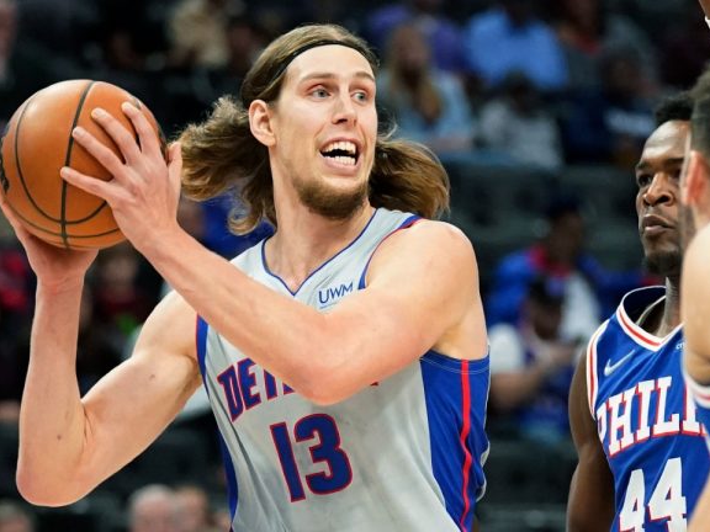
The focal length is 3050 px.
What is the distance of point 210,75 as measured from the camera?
77.8 feet

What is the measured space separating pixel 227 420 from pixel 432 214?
1.07 meters

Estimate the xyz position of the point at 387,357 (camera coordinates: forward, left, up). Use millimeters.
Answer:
(7353, -79, -222)

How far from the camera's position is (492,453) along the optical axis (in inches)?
725

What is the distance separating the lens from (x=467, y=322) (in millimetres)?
8192

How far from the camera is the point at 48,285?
8.17 m

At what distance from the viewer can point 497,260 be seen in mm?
21907

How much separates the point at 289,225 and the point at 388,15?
17.0 meters

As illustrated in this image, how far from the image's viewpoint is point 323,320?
23.6ft

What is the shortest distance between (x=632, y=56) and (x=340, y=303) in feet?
64.0

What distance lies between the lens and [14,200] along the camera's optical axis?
7.58 meters

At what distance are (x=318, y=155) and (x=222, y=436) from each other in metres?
0.85

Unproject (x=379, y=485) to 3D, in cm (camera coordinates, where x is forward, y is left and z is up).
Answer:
(804, -6, -58)

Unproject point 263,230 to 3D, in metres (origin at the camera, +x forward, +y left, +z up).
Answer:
(11.12, 0.34, 0.13)

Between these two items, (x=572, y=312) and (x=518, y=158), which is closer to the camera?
(x=572, y=312)

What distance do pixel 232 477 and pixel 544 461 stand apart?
10.2m

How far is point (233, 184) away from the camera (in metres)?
9.61

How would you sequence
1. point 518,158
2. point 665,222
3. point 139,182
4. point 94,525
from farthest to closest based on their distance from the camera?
point 518,158 > point 94,525 > point 665,222 > point 139,182

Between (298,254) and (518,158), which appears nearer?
(298,254)

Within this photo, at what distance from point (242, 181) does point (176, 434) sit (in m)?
8.49

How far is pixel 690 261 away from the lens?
5622 millimetres

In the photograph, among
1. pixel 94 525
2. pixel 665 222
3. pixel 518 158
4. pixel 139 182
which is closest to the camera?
pixel 139 182
